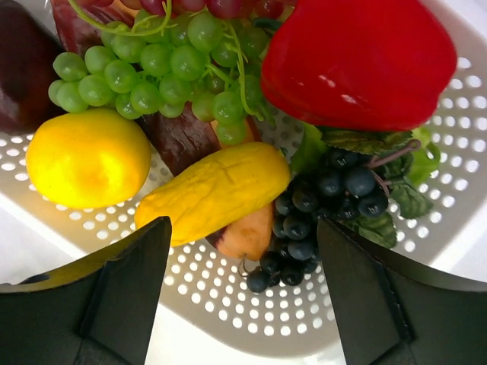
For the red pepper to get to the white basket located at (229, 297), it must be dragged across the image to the left.
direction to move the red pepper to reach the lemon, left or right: left
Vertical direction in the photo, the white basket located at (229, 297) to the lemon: up.
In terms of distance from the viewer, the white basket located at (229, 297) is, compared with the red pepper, farther.
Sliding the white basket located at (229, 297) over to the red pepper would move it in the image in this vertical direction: up.
